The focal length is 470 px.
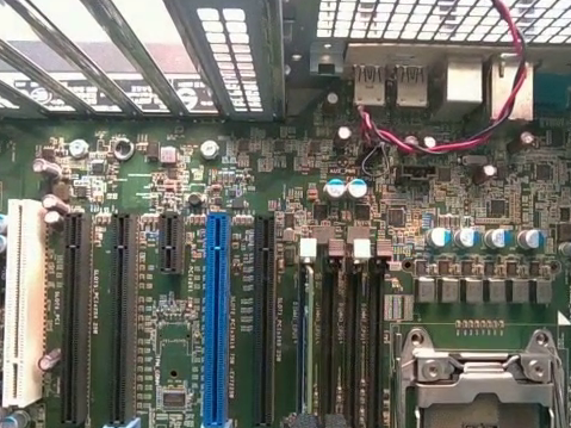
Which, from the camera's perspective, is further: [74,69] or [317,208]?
[317,208]

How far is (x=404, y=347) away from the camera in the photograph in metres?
0.202

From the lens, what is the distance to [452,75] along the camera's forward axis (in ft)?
0.610

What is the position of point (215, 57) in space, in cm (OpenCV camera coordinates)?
(-2.1, -4.8, 14.7)

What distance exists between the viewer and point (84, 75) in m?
0.170

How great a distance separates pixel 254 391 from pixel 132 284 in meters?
0.071

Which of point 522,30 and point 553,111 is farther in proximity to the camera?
point 553,111

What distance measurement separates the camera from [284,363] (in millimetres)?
203

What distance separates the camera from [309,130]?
214 mm

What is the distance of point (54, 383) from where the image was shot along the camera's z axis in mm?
203

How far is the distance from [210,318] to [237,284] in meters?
0.019

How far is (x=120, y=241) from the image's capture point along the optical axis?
20.2cm

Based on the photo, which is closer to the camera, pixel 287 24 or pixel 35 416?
pixel 287 24

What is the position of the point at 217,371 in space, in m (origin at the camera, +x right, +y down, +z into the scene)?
(-0.029, 0.067, 0.197)

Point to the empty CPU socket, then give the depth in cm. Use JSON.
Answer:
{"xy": [484, 420], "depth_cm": 19.7}

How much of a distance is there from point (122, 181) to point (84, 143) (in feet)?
0.078

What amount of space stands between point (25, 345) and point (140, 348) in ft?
0.150

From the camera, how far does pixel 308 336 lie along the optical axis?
193 millimetres
